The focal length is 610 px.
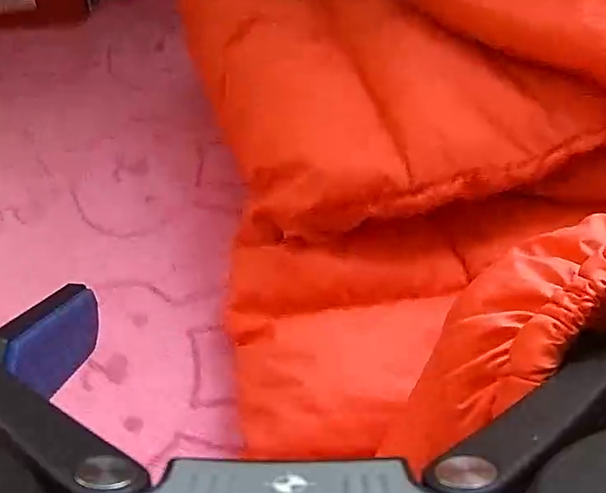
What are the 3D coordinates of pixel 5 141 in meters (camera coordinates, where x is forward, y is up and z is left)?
(0.269, 0.047, 0.144)

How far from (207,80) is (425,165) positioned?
0.096 metres

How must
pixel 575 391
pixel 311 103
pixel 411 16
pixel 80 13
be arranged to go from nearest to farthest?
pixel 575 391
pixel 311 103
pixel 411 16
pixel 80 13

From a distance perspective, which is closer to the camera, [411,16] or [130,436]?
[130,436]

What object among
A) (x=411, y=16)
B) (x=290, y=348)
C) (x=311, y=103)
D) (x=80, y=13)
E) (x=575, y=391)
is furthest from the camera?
(x=80, y=13)

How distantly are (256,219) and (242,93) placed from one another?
0.050 m

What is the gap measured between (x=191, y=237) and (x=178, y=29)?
0.528 ft

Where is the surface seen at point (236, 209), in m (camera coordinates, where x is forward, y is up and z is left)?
(0.244, 0.014, 0.026)

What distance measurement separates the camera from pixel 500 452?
0.068 metres

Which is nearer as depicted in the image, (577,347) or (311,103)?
(577,347)

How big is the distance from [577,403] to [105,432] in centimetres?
14.7

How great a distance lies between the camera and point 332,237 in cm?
19.6

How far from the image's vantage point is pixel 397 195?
0.187m

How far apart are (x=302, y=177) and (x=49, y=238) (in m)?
0.111

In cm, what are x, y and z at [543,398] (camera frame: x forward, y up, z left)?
(7.9, -2.2, -3.3)

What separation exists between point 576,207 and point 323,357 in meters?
0.109

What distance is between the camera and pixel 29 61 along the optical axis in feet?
1.036

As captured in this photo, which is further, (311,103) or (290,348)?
(311,103)

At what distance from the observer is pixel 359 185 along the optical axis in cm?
18.5

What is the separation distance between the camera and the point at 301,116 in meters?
0.201

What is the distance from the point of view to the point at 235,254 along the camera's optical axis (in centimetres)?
20.1

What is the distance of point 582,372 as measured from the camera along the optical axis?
0.278 ft

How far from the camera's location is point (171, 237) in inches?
9.24
